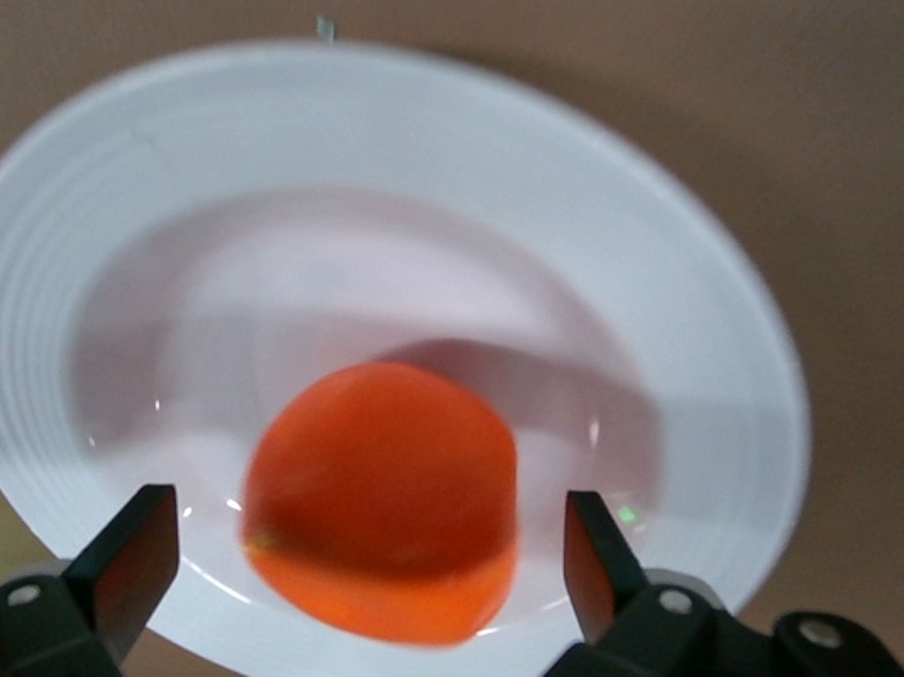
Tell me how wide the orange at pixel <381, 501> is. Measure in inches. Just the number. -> 2.6
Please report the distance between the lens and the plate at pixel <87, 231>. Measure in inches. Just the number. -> 5.9
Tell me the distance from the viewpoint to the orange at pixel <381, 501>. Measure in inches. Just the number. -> 6.0
